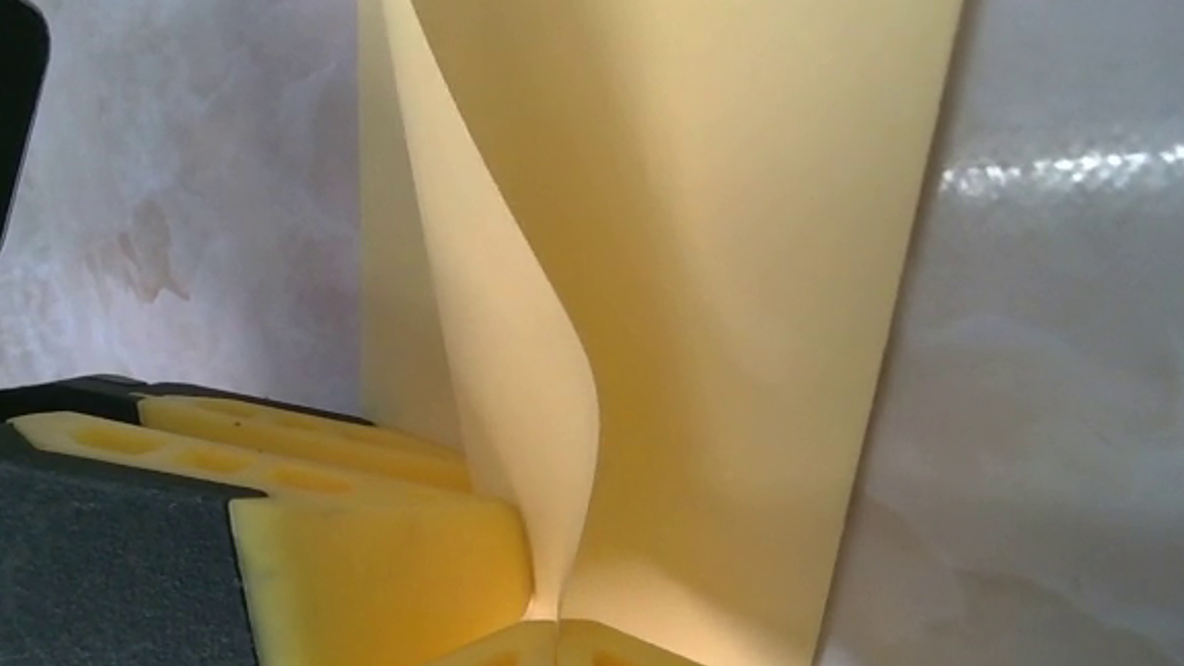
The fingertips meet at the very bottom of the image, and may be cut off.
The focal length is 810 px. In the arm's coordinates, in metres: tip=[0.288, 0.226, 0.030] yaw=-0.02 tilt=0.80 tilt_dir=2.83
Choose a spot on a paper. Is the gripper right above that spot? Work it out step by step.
Paper: pixel (671, 105)
Going straight down, the gripper lands at: (664, 597)
Offset right in the picture ≈ 0.000 m
Offset up in the picture ≈ 0.063 m
Picture right, in the arm's axes = (cos(yaw), sin(yaw)) = (cos(-0.02), sin(-0.02)) = (1.000, -0.020)
Picture up, in the arm's axes = (-sin(yaw), cos(yaw)) = (0.020, 1.000)
Move = offset right × picture right + offset up × picture up = 0.000 × (1.000, -0.020) + 0.063 × (0.020, 1.000) = (0.001, 0.063) m
Target = tip + move = (0.288, 0.226) + (0.001, 0.063) = (0.289, 0.289) m
Distance to move = √(0.001² + 0.063²) = 0.063 m
Lined up (within 0.02 m)? 0.063 ≥ 0.02, so no
